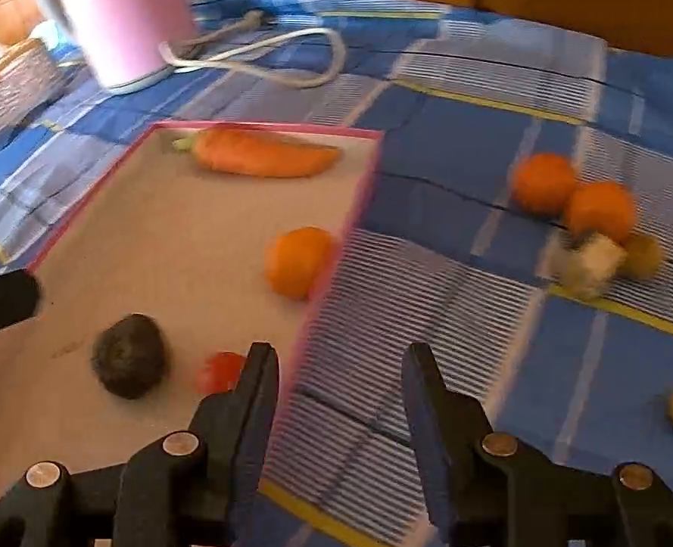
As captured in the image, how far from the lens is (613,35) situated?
36.1 cm

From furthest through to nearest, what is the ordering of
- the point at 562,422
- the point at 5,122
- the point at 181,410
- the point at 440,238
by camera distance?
the point at 5,122 → the point at 440,238 → the point at 181,410 → the point at 562,422

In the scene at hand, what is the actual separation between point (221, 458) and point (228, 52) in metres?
0.500

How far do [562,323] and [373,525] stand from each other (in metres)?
0.133

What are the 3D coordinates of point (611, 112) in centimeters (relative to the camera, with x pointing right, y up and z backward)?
(21.3, 12.0, -29.9)

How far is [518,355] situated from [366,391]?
0.074 metres

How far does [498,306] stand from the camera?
9.01 inches

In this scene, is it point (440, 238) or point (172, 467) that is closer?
point (172, 467)

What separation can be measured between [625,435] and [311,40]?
46.6cm

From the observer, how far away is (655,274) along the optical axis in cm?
20.6

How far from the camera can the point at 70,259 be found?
28.3 cm

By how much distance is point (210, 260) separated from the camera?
10.81 inches

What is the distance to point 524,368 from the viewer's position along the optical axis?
203mm

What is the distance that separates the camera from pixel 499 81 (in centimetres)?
34.8

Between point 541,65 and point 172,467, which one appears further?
point 541,65

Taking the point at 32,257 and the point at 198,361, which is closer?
the point at 198,361

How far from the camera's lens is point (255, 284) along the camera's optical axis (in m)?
0.257

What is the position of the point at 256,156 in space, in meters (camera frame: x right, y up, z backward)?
(-0.055, 0.079, -0.307)

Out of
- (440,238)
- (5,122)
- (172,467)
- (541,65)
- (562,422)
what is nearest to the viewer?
(172,467)

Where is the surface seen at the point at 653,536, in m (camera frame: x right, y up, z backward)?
(0.049, -0.043, -0.052)

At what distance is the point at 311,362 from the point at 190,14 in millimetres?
465

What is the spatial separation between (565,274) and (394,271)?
0.302ft

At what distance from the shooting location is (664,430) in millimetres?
166
